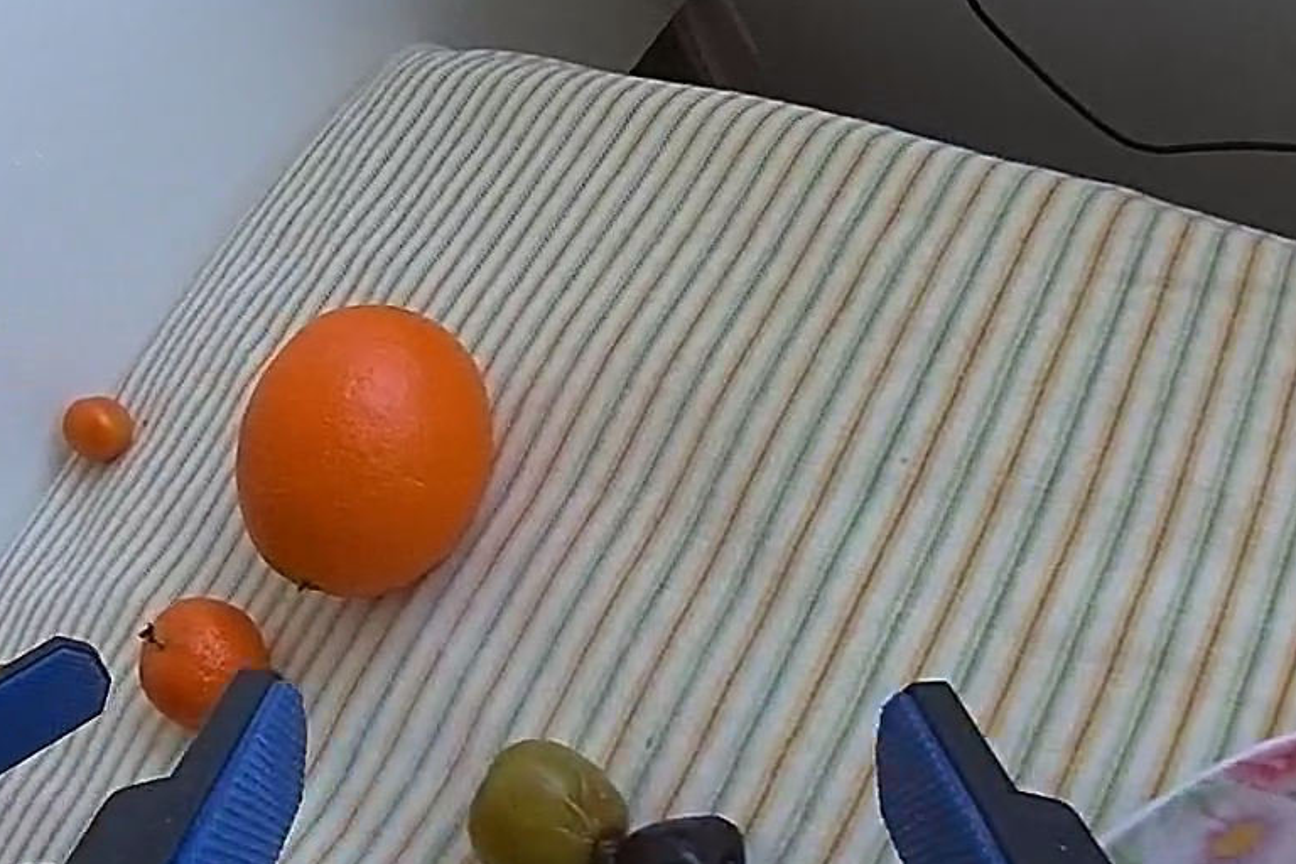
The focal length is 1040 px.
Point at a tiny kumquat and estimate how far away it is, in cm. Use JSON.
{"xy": [97, 426], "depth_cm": 34.8}
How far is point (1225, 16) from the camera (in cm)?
34.5
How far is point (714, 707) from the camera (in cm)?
21.9
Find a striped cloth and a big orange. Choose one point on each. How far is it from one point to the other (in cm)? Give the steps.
Striped cloth: at (999, 409), depth ≈ 22.4 cm
Big orange: at (367, 473), depth ≈ 24.0 cm
Gap in the image plane ≈ 14.6 cm
Depth gap = 24.0 − 22.4 = 1.6 cm
Distance = √(gap in the image plane² + depth gap²) = √(14.6² + 1.6²) = 14.7 cm
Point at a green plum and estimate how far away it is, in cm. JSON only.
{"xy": [547, 814], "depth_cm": 20.0}
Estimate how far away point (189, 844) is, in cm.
8.4
